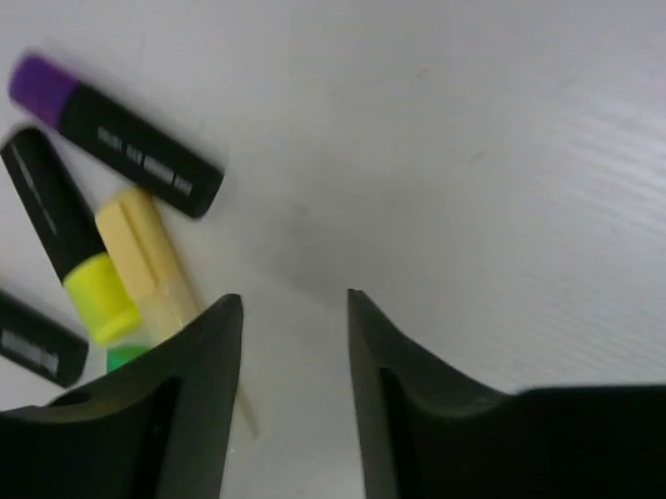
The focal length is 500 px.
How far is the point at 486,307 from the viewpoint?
0.169 m

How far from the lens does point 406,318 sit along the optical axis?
6.99 inches

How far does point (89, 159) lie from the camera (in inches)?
8.37

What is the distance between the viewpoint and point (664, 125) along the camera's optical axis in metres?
0.149

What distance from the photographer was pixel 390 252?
17.7 centimetres

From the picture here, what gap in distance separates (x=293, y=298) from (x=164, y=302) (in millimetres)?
51

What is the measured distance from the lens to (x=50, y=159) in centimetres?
20.8

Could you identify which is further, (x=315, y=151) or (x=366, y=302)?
(x=315, y=151)

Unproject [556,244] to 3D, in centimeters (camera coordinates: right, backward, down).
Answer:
(7.2, -16.1, -0.2)

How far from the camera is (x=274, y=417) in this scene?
0.646 ft

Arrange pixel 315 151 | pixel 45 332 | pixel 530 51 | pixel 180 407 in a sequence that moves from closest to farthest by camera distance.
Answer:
pixel 180 407, pixel 530 51, pixel 315 151, pixel 45 332

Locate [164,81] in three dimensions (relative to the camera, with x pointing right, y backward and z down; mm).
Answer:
(-69, -198, -69)

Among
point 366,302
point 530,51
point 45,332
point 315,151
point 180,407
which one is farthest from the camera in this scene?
point 45,332

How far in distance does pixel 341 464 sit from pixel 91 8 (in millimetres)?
216

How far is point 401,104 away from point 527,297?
77 millimetres

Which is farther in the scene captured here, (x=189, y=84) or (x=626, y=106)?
(x=189, y=84)

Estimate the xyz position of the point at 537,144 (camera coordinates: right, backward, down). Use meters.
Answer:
(0.066, -0.160, -0.034)

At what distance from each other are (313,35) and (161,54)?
66 millimetres

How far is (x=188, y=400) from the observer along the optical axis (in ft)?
0.274

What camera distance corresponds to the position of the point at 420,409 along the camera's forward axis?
0.062 meters

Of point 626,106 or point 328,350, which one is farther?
point 328,350

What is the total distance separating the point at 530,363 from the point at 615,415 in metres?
0.144

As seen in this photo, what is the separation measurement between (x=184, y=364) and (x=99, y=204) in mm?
151
